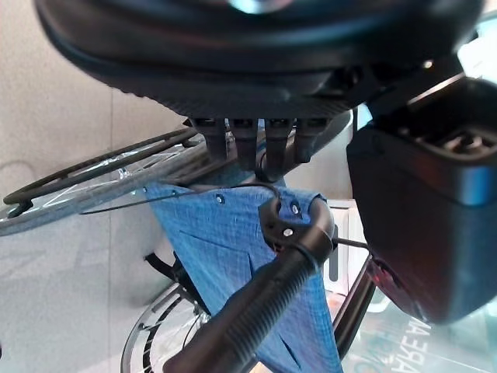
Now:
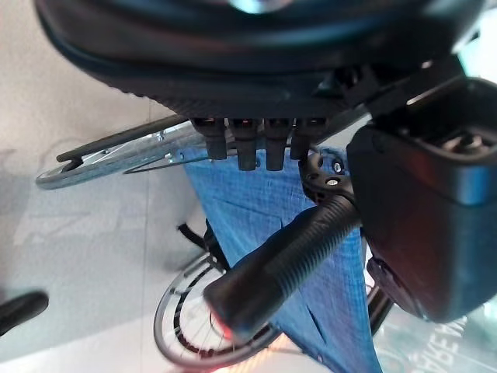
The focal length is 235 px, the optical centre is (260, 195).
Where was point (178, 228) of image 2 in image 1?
[146, 258]
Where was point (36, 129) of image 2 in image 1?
out of view
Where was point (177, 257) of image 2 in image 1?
[145, 290]
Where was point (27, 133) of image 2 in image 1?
out of view
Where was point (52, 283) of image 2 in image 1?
[5, 331]
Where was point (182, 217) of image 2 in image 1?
[149, 246]
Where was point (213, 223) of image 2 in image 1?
[181, 256]
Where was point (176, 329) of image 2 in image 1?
[146, 368]
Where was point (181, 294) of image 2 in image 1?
[150, 330]
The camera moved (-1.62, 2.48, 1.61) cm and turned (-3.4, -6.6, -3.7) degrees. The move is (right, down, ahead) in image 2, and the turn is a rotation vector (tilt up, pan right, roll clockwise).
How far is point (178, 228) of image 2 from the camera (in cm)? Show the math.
Match in image 1: (146, 258)
Lens distortion: small
Without the rotation = (146, 258) rotated by (3.4, 6.6, 3.7) degrees = (176, 235)
Parallax in y = 235 - 228 = 7 px, too small to triangulate
Depth by eye ≈ 88.9 cm
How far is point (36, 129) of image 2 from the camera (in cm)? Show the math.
Match in image 1: out of view, so can't triangulate
Depth by eye ≈ 58.6 cm
